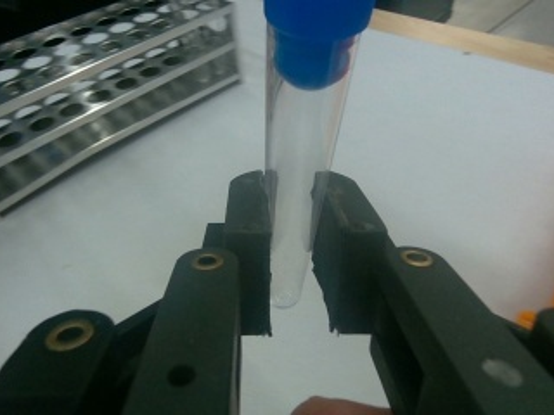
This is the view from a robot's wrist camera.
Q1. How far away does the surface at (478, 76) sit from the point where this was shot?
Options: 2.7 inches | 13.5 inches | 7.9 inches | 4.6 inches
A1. 13.5 inches

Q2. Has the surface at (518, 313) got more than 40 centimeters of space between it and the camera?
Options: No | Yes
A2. No

